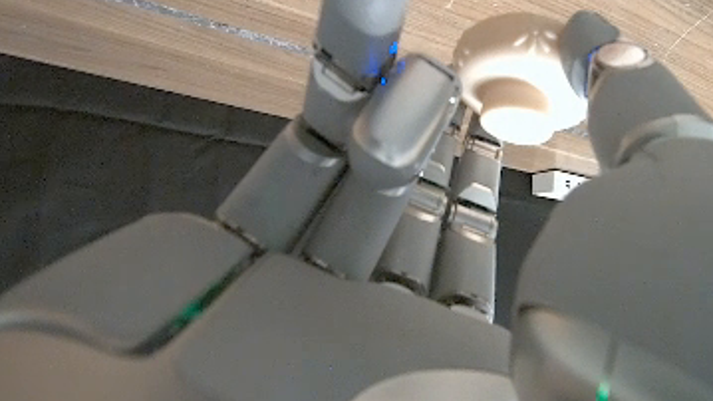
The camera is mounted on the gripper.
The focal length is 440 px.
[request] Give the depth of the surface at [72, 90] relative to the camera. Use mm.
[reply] 650 mm from the camera.
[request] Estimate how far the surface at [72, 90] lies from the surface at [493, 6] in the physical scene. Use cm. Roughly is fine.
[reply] That's roughly 56 cm.
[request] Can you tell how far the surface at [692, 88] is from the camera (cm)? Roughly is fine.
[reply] Around 43 cm.
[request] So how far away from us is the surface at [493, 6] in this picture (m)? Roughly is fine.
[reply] 0.36 m or so.
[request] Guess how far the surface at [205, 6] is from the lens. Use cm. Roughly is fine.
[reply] The surface at [205, 6] sits about 44 cm away.
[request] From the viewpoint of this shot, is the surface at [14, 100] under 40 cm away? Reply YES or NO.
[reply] NO
